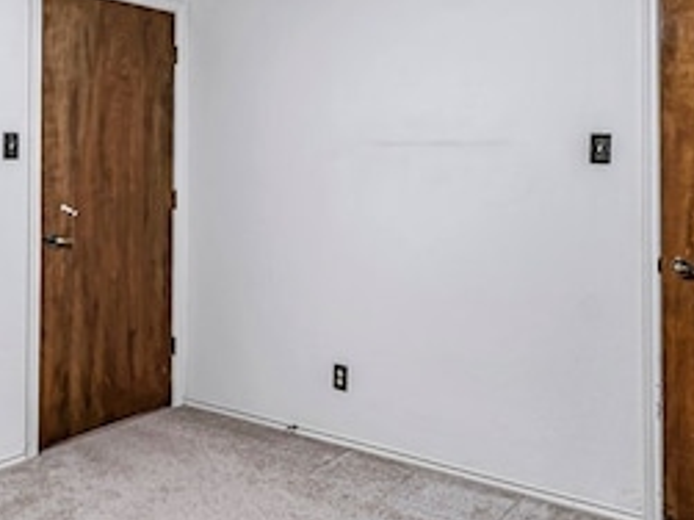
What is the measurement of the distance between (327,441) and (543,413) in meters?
1.04

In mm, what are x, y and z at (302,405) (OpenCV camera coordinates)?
(-222, 664, 4046)

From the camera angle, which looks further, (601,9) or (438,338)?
(438,338)

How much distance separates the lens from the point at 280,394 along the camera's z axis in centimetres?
412

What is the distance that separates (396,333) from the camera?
12.2ft

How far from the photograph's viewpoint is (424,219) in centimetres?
360

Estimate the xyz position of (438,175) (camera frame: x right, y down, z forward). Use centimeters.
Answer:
(38, -37, 354)

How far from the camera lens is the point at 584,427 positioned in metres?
3.30

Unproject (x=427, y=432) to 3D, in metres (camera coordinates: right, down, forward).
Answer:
(0.33, 0.71, 3.69)

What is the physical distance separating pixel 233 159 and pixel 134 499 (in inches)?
66.7

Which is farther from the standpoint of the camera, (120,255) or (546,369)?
(120,255)

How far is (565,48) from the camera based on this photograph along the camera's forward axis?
3.16 metres

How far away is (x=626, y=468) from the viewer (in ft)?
10.6

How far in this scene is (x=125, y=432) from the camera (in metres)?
3.96

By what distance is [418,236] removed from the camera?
11.9ft

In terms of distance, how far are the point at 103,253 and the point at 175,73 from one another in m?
1.01

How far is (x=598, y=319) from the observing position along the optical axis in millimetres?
3215

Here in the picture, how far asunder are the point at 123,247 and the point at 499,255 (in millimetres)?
1785

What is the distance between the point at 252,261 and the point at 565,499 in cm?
175

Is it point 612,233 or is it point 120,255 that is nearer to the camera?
point 612,233

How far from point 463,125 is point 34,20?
1887 millimetres
